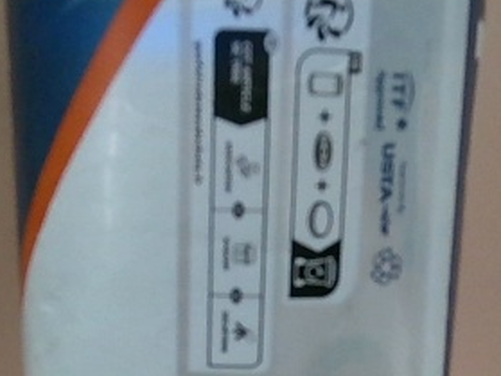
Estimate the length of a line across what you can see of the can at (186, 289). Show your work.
Actual span: about 5.8 cm
Edge pixels: (24, 289), (451, 289)
Span in the image = 451 - 24 = 427 px
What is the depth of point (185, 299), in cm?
8.6
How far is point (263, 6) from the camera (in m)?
0.08
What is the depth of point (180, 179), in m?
0.08
